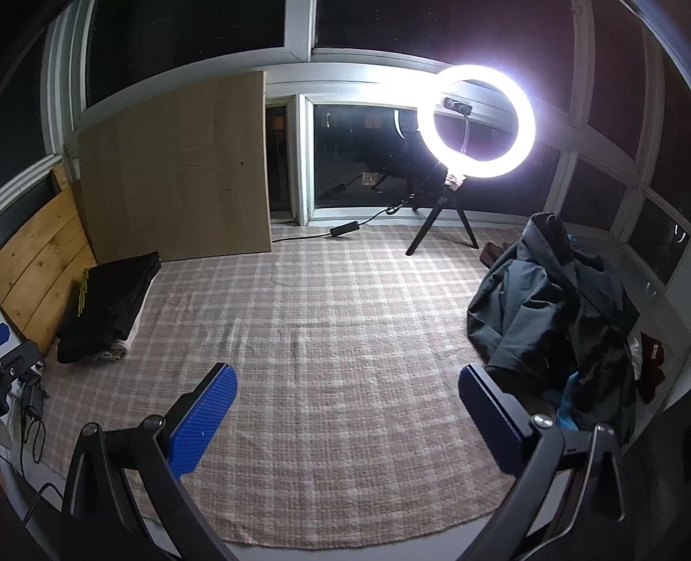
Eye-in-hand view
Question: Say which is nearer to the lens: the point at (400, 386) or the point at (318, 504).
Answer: The point at (318, 504).

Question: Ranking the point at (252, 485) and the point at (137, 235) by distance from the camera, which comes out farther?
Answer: The point at (137, 235).

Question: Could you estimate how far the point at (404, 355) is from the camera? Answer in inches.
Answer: ~15.4 inches.

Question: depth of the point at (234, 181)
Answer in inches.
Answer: ~19.4 inches.

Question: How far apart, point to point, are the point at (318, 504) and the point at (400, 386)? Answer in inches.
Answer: ~7.7 inches.

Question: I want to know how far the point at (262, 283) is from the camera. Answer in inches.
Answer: ~19.8 inches.

